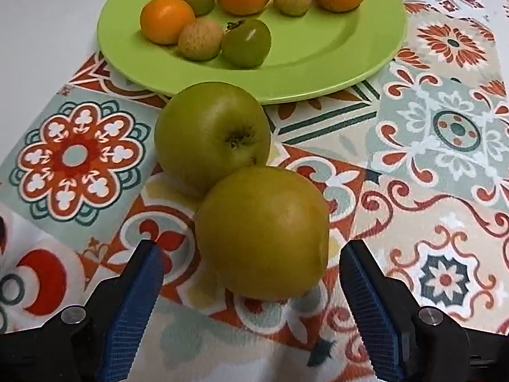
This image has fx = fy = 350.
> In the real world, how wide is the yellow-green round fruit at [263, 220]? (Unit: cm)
4.6 cm wide.
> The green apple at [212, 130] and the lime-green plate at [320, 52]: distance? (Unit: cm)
About 11.4 cm, straight-line.
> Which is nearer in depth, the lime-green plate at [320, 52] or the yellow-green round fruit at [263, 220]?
Pretty sure it's the yellow-green round fruit.
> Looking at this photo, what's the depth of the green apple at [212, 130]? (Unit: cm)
13.5 cm.
